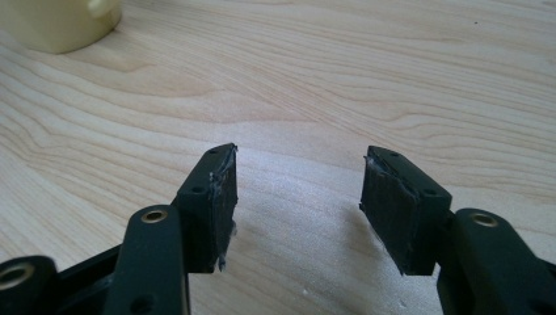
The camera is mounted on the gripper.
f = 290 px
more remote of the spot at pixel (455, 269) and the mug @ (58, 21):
The mug @ (58, 21).
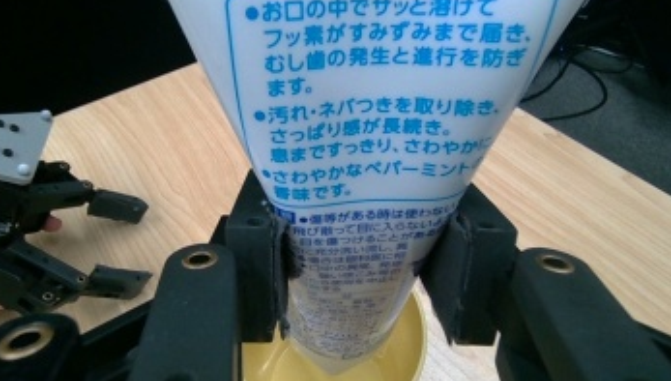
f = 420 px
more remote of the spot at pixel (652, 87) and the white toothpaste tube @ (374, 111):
The spot at pixel (652, 87).
